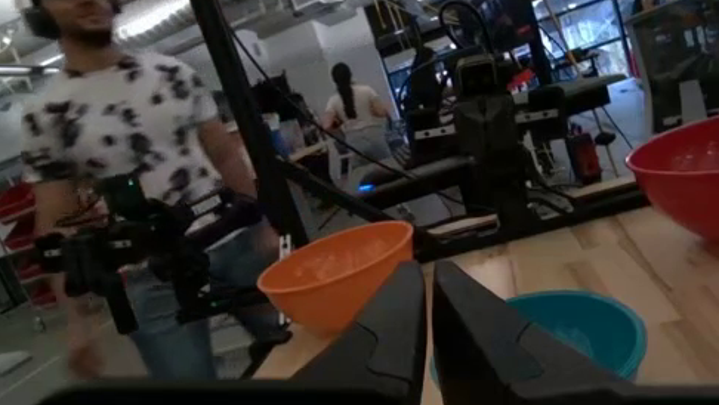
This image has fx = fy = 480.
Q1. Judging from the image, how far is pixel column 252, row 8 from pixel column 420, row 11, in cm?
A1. 180.5 cm

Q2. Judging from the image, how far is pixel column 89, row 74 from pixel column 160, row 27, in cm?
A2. 415.0 cm

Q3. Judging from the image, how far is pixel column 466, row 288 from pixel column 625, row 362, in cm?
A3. 26.0 cm

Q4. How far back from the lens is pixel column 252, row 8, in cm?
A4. 516.2 cm

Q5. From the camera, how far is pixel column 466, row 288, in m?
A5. 0.090 m

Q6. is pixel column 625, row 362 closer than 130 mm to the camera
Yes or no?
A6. no

